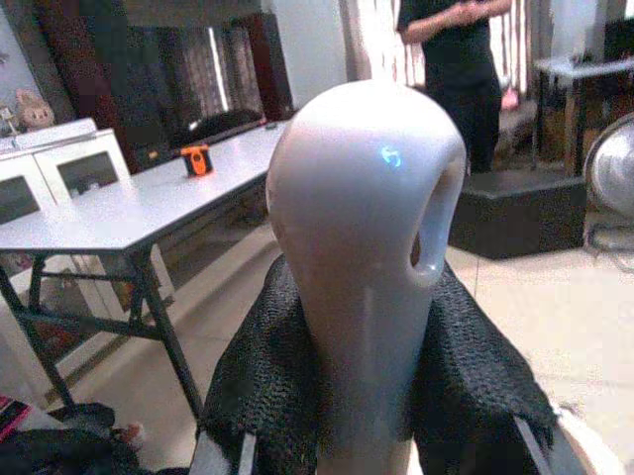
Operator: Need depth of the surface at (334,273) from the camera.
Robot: 57 mm.
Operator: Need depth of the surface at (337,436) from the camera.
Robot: 72 mm.
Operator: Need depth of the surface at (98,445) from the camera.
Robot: 858 mm.
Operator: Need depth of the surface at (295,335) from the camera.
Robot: 65 mm.
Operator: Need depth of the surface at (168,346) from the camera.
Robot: 815 mm.
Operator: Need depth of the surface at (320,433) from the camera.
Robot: 72 mm.
